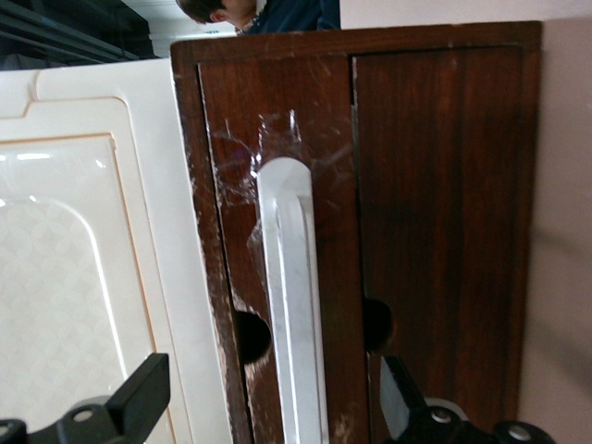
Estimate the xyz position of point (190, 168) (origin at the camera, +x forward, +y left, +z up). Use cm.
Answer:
(20.1, 6.1, 3.3)

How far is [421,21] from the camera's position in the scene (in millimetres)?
342

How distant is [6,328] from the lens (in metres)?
0.22

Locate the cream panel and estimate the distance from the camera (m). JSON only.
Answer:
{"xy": [83, 277], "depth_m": 0.220}

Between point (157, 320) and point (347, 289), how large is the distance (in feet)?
0.40

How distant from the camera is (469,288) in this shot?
0.770 feet

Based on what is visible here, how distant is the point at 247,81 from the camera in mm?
191

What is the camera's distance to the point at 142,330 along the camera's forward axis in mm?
230

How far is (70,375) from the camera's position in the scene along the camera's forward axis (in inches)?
9.25

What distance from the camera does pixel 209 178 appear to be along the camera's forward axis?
203mm

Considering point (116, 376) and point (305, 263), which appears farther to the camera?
point (116, 376)

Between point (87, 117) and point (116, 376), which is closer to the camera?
point (87, 117)

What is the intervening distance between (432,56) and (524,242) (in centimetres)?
13.2

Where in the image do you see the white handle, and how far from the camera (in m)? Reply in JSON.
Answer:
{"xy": [294, 314], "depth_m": 0.187}

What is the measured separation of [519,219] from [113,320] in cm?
26.6

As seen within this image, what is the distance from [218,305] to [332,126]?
12.7 cm

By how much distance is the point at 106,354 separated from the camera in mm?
233

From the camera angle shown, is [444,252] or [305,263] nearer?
[305,263]

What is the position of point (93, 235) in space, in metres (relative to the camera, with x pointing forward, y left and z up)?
(0.214, 0.123, -0.005)
